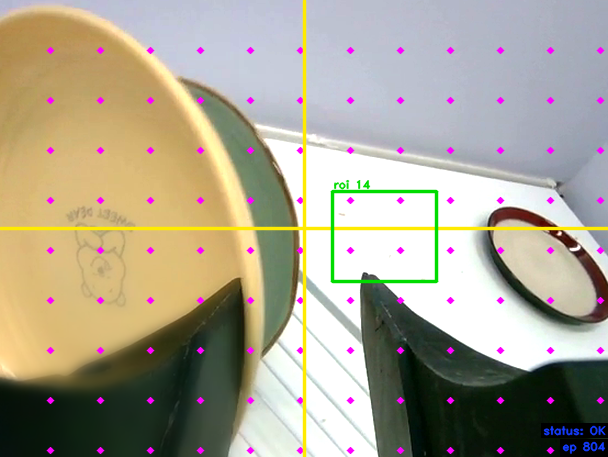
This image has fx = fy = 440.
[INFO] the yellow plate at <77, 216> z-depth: 19.8 centimetres
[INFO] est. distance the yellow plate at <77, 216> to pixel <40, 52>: 6.9 centimetres
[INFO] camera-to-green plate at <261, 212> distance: 24.7 centimetres
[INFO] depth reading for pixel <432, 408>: 6.1 centimetres
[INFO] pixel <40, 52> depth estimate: 17.5 centimetres
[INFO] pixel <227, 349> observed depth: 11.6 centimetres
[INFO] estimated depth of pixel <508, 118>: 69.8 centimetres
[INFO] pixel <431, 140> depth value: 70.5 centimetres
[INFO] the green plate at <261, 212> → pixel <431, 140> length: 53.2 centimetres
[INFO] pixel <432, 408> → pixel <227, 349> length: 6.8 centimetres
